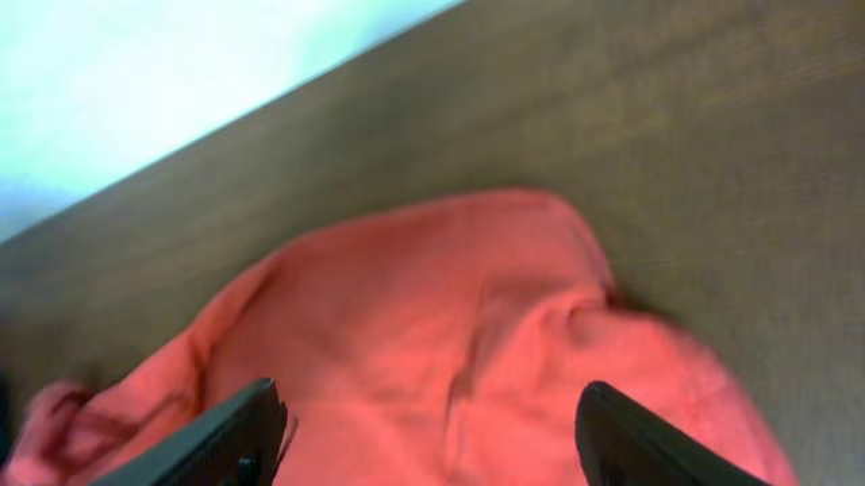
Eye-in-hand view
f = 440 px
Q: In the end effector frame, what up/down move lines me up with the pale blue garment at column 130, row 73 (millimetres)?
A: Nudge it 49 millimetres up.
Q: Is the pale blue garment at column 130, row 73 left or right of the robot hand?
A: I'm going with left.
Q: How far must the jaws travel forward to reach the level of the pale blue garment at column 130, row 73 (millimetres)?
A: About 312 millimetres, forward only.
